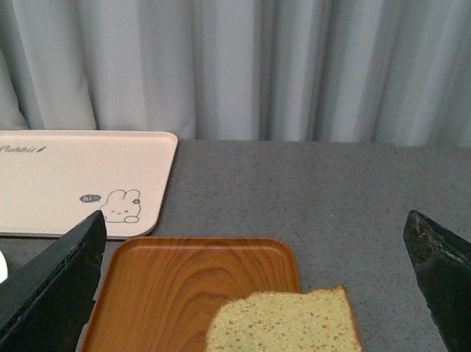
Q: How far away along the pointing direction is the orange wood-grain tray at <166, 286> from the gripper fingertips?
A: 19.2 cm
Q: I'm trying to aim at the orange wood-grain tray at <166, 286> — tell me the sideways and up/down shift.
A: 6.7 cm left and 27.7 cm down
